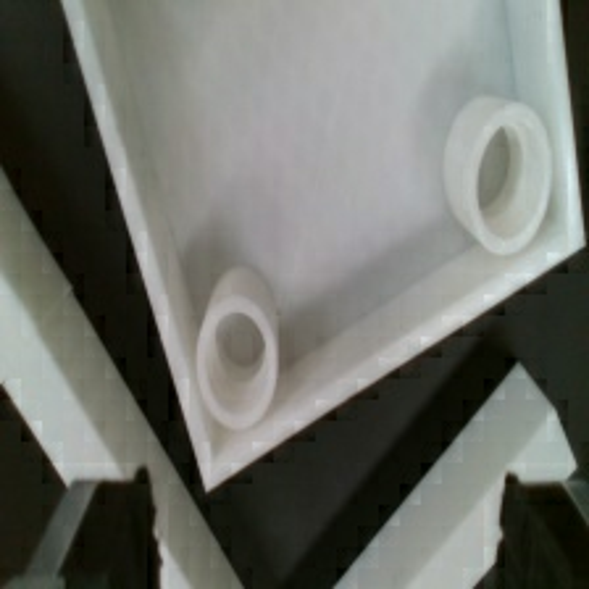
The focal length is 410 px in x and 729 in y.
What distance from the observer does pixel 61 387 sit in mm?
167

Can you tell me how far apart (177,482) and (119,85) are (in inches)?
3.99

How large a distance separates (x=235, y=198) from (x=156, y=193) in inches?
1.32

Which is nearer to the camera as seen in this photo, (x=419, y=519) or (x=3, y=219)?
(x=3, y=219)

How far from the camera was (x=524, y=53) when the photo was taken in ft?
0.56

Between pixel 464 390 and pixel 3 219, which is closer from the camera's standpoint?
pixel 3 219

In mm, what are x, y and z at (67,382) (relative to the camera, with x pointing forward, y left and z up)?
(167, 93, -21)

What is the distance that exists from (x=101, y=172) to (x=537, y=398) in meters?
0.20

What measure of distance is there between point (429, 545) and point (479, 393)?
5.0 centimetres

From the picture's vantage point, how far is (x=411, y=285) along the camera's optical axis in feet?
0.63

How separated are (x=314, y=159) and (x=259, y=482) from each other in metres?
0.09

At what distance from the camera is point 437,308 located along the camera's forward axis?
172 millimetres

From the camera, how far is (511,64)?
0.18 meters

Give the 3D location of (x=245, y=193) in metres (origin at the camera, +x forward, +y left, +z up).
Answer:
(0.183, 0.023, 0.024)

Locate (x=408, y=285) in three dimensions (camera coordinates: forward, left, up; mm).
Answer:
(192, -51, 1)

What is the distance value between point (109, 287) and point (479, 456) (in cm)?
17.5

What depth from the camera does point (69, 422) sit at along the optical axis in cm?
16.9

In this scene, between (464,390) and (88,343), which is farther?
(464,390)

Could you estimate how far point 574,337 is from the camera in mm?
202

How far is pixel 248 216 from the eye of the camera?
0.605 feet

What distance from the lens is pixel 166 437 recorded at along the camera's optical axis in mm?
201
